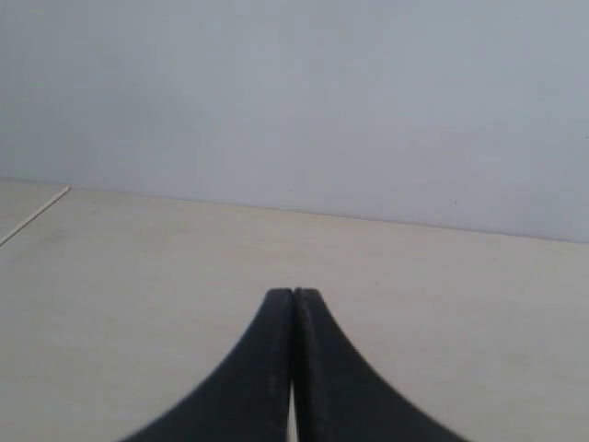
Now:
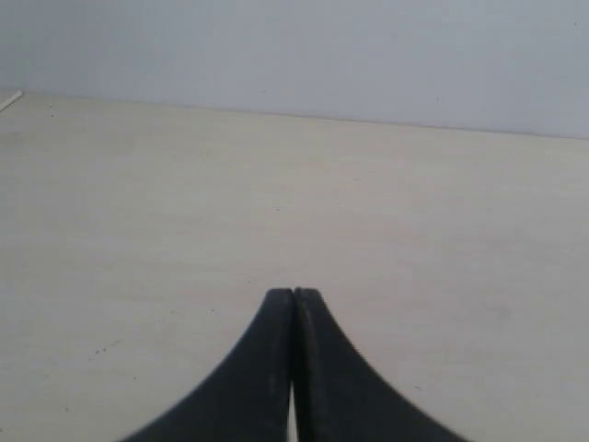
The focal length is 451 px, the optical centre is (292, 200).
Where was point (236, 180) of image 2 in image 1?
[260, 280]
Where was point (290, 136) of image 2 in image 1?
[311, 234]
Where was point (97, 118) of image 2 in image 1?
[133, 213]
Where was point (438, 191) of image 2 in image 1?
[456, 296]
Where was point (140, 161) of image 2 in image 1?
[170, 259]
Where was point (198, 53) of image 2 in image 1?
[229, 157]
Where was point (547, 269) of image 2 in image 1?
[566, 387]
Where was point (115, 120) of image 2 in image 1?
[149, 215]
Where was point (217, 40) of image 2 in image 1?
[247, 146]
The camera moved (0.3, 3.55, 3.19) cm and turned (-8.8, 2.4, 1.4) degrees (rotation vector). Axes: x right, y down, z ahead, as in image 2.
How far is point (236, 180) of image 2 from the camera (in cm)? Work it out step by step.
In image 1: (260, 280)
Lens distortion: small
With the camera's turn undone = (260, 280) rotated by (8.8, -2.4, -1.4) degrees = (243, 211)
Shift in y = 211 - 180 = 31 px
Pixels from centre = 211 - 200 = 11 px
Depth = (focal length * move down - pixels from centre * move ahead) / shift = (451 * 3.55 - 11 * 3.19) / 31 = (1601.05 - 35.09) / 31 = 1565.96 / 31 = 50.5 cm
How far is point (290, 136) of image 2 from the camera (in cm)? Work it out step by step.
In image 1: (311, 234)
Lens distortion: small
With the camera's turn undone = (311, 234) rotated by (8.8, -2.4, -1.4) degrees = (292, 164)
Shift in y = 164 - 136 = 28 px
Pixels from centre = 164 - 200 = -36 px
Depth = (focal length * move down - pixels from centre * move ahead) / shift = (451 * 3.55 - (-36) * 3.19) / 28 = (1601.05 - (-114.84)) / 28 = 1715.89 / 28 = 61.3 cm
